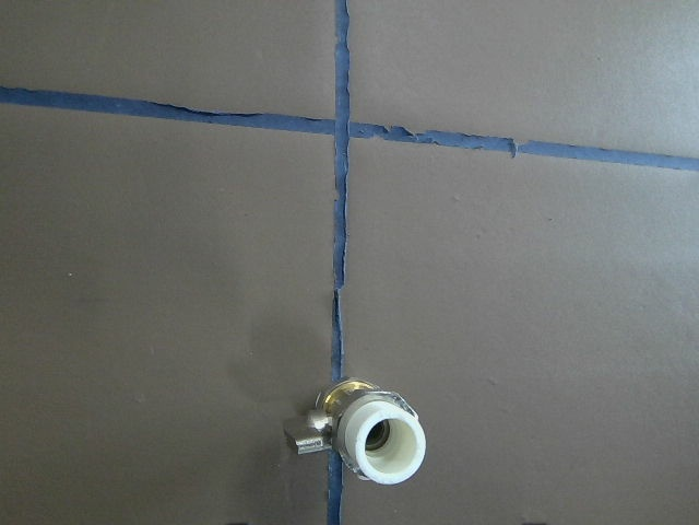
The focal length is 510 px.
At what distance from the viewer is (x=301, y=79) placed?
1.075 feet

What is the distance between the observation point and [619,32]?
1.292ft

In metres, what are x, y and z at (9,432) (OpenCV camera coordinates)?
(-0.183, 0.090, 0.271)

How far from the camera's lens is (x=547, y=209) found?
1.196 feet

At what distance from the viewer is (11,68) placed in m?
0.286

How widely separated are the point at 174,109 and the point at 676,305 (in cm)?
38.4

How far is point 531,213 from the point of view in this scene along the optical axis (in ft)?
1.185

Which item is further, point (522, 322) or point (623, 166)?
point (623, 166)

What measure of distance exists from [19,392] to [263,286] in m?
0.143

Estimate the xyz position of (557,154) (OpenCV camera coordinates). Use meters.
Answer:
(0.151, -0.080, 0.370)

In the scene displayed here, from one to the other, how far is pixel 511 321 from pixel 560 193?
101 millimetres

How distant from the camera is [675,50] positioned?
406 millimetres

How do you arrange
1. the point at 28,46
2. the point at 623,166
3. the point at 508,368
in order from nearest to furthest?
the point at 28,46, the point at 508,368, the point at 623,166

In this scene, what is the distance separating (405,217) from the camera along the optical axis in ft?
1.108

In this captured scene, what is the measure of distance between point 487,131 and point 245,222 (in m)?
0.181

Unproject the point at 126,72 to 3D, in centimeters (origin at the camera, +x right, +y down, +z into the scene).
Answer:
(-13.3, -11.4, 30.2)

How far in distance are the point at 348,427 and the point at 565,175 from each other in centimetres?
25.2

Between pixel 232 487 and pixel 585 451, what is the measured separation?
242mm

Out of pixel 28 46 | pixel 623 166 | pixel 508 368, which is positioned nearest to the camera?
pixel 28 46

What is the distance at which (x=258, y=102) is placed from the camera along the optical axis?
12.58 inches

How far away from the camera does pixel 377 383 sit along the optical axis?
324mm

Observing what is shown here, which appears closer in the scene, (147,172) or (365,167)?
(147,172)

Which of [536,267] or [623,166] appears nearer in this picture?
[536,267]
